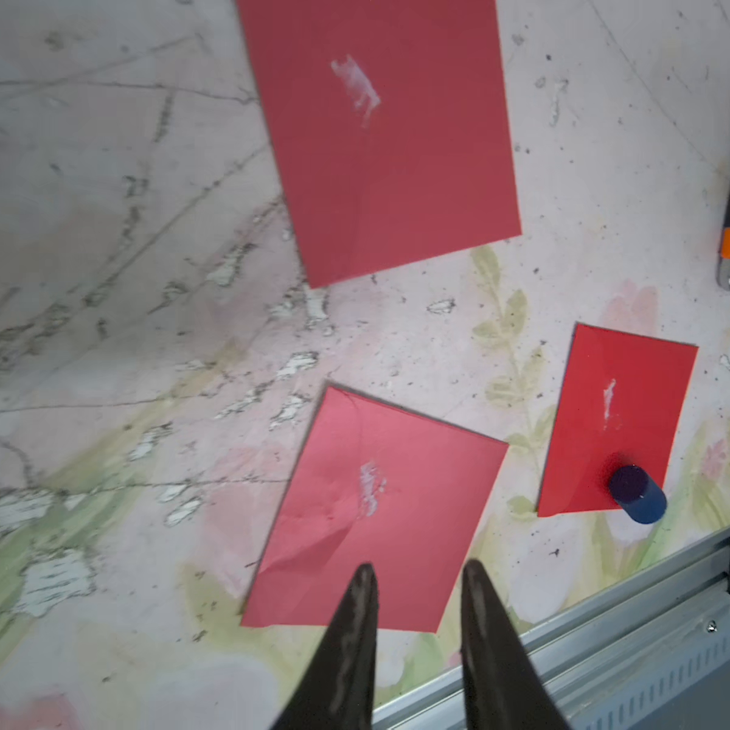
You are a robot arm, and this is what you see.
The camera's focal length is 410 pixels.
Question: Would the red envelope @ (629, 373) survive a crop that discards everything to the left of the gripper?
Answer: yes

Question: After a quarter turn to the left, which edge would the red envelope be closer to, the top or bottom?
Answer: top

